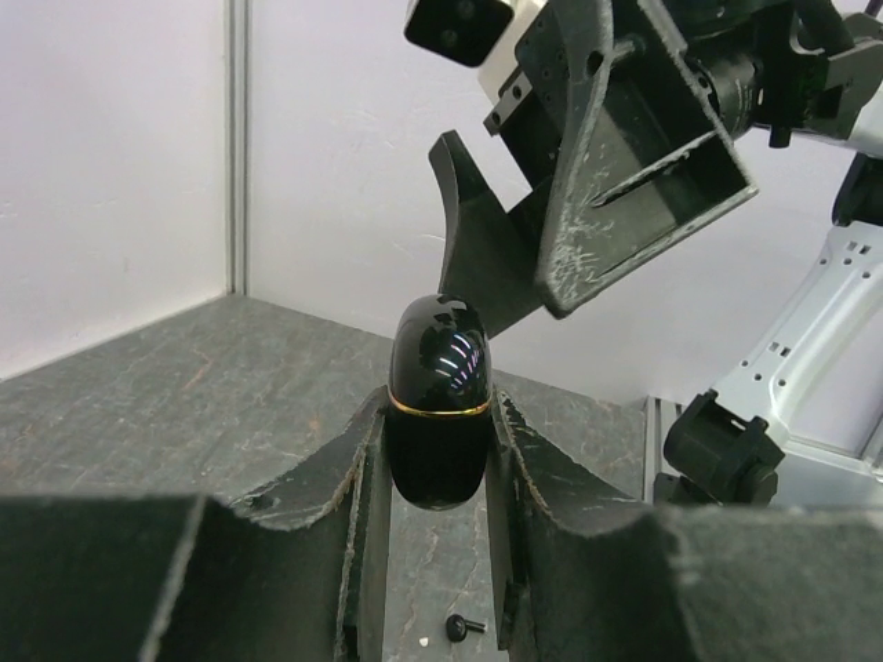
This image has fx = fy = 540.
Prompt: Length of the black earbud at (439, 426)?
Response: Roughly 47 mm

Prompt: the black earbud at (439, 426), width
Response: Roughly 21 mm

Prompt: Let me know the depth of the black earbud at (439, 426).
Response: Roughly 110 mm

